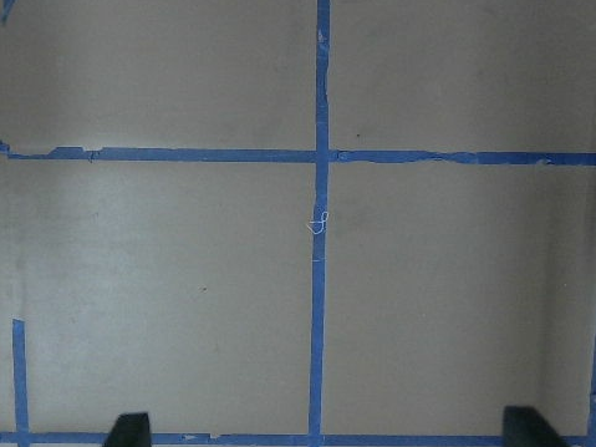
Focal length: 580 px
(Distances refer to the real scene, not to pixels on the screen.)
Any idea how far pixel (555, 235) is from pixel (74, 295)? -> About 15.6 in
How far from the camera would you say pixel (260, 323) is? -> About 18.7 in
Pixel (30, 265) — depth? -> About 18.2 in
